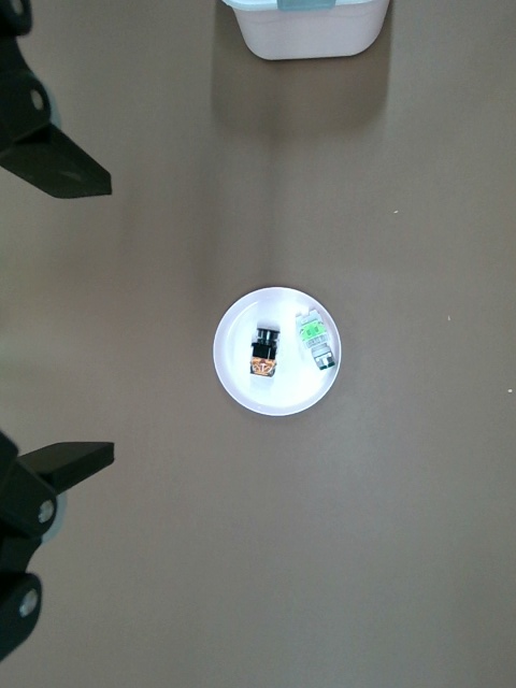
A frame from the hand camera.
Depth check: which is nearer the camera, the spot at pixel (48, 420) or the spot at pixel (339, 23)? I'd say the spot at pixel (339, 23).
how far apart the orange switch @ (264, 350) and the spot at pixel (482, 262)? It comes to 0.323 meters.
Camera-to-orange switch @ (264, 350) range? Around 0.590 meters.
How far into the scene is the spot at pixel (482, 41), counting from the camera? The spot at pixel (482, 41) sits about 0.565 meters away.
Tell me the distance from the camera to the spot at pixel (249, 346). Its depth is about 0.618 meters.
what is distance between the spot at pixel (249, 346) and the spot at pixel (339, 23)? I get 0.428 meters.
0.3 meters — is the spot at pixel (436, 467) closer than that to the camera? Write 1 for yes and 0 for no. 0
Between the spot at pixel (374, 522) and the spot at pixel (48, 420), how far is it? Somewhere around 0.531 meters.
